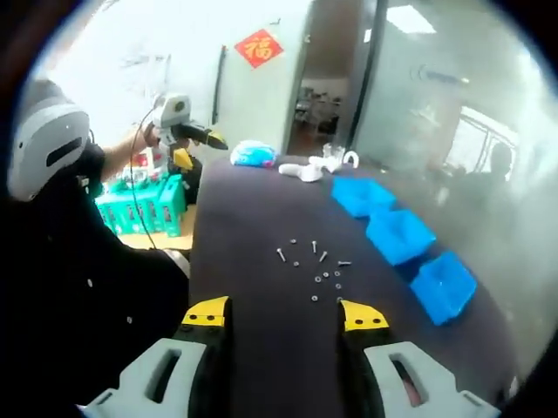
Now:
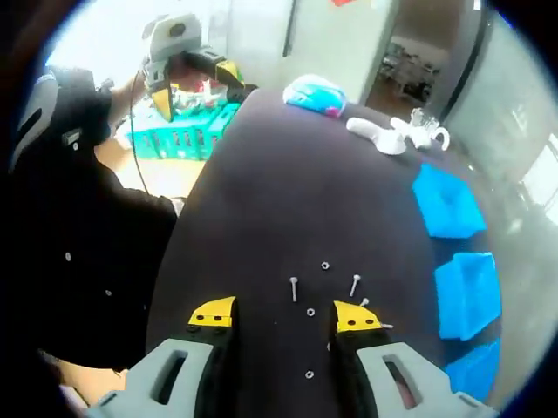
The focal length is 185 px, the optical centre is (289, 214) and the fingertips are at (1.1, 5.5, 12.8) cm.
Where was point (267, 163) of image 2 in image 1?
[238, 202]
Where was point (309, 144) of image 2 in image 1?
[259, 187]
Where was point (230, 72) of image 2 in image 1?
[219, 139]
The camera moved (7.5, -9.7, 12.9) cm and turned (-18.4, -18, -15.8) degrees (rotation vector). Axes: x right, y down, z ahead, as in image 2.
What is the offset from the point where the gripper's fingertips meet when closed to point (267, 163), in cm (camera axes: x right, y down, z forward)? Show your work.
Same point in image 1: (238, 202)
Lens distortion: small
Corrected for the turn = (238, 202) rotated by (18.4, 18, 15.8) degrees = (309, 134)
Shift in x = 309 − 267 = 42 px
Pixels from centre = 309 − 289 = 20 px
Depth = (focal length × move right − pixels from centre × move ahead) / shift = (185 × 7.5 − 20 × 12.9) / 42 = (1387.5 − 258) / 42 = 1129.5 / 42 = 26.9 cm
Right of the camera ≈ -3.3 cm
Down from the camera ≈ -7.8 cm
Offset = (right, down, depth) − fingertips = (-3.3, -7.8, 26.9) − (1.1, 5.5, 12.8) = (-4.4, -13.3, 14.1) cm
Would the fingertips close on that exact spot? no
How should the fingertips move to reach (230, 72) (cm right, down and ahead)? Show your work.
Same point in image 1: (219, 139)
Lens distortion: too large to triangulate
Estimated depth ≈ 17.2 cm
Right of the camera ≈ -7.4 cm
Down from the camera ≈ -17.8 cm
Offset = (right, down, depth) − fingertips = (-7.4, -17.8, 17.2) − (1.1, 5.5, 12.8) = (-8.5, -23.3, 4.4) cm
Would the fingertips close on that exact spot? no
